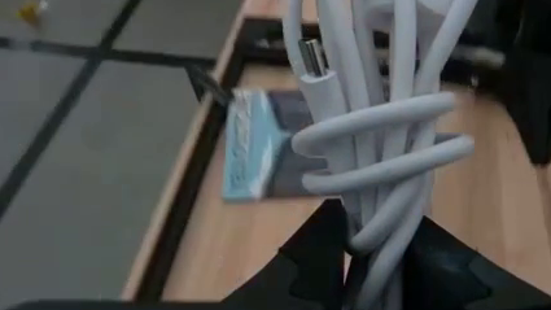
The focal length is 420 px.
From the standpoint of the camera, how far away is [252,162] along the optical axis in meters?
0.503

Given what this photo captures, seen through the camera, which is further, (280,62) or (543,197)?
(280,62)

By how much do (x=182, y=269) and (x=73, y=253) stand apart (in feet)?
3.791

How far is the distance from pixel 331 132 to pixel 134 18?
7.394ft

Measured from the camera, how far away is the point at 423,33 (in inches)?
3.34

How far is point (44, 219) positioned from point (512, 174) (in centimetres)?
151.8

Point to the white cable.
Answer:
[376, 109]

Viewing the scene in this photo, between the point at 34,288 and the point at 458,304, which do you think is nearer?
the point at 458,304

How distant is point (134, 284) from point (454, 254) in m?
0.416

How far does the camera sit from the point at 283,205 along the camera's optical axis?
0.473 m

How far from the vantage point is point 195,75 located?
578 millimetres

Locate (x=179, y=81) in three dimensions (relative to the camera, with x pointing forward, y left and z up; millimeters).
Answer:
(1838, 397, 312)

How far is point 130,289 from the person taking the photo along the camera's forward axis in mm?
435

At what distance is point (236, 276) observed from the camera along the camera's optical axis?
1.435 feet

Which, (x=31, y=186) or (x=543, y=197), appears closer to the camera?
(x=543, y=197)

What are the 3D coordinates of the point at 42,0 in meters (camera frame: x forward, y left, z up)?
(2.299, 1.178, 0.789)

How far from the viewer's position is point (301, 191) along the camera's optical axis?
0.476 meters

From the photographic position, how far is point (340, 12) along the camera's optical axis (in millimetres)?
87
